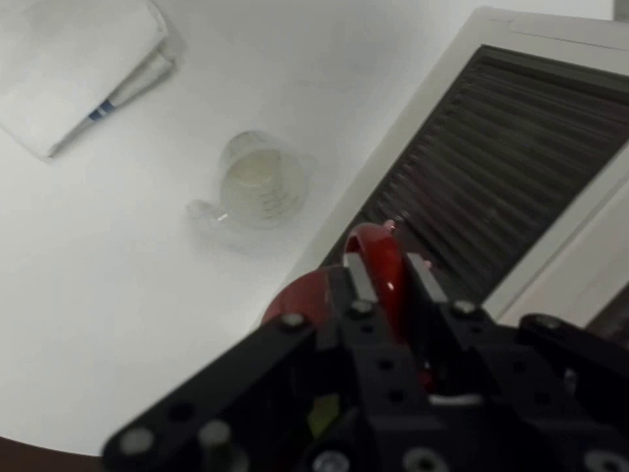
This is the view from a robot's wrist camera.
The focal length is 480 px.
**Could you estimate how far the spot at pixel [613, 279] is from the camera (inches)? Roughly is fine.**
Roughly 11 in

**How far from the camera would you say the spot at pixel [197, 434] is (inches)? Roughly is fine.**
Roughly 3 in

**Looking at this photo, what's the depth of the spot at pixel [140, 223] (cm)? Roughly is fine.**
Roughly 51 cm

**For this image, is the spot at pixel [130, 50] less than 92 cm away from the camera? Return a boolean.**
True

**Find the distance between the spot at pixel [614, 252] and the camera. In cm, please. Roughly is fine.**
Roughly 28 cm

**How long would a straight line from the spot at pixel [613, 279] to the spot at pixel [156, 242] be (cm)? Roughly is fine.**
Roughly 43 cm

